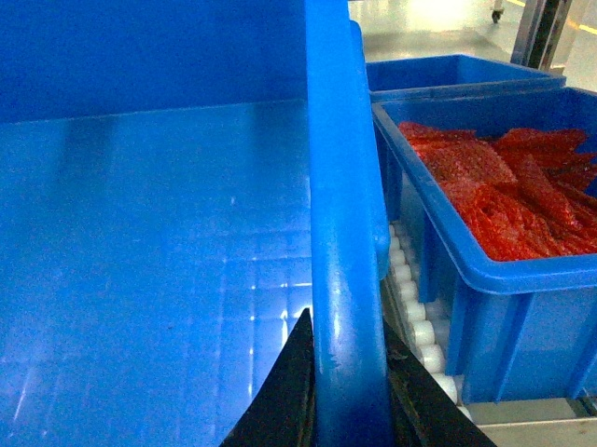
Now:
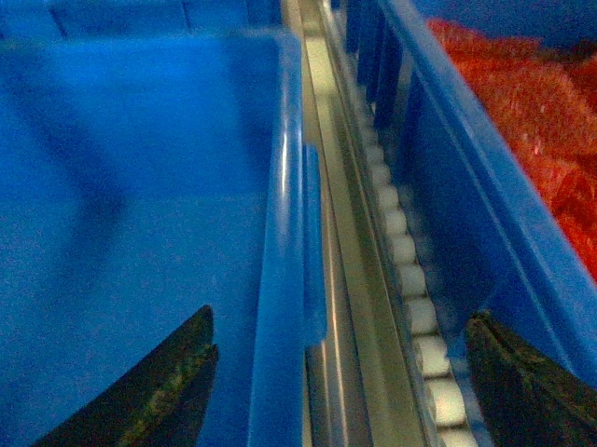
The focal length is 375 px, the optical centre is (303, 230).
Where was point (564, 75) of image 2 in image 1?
[488, 146]
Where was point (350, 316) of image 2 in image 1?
hidden
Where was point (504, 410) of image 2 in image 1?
on the gripper
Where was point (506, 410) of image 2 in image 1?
on the gripper
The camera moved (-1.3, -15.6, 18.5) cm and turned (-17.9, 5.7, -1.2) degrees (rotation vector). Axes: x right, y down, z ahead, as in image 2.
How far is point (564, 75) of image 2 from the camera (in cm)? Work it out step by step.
Match in image 1: (488, 146)
Lens distortion: small
Corrected for the turn = (488, 146) rotated by (17.9, -5.7, 1.2) degrees = (466, 21)
Disparity in x = 466 - 564 = -98 px
Pixels from centre = 466 - 303 = 163 px
Depth = (focal length * move right - pixels from centre * move ahead) / disparity = (375 * (-1.3) - 163 * 18.5) / (-98) = (-487.5 - 3015.5) / (-98) = -3503 / (-98) = 35.7 cm
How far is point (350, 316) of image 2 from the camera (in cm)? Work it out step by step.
Match in image 1: hidden, so can't triangulate
Estimated depth ~ 33.4 cm
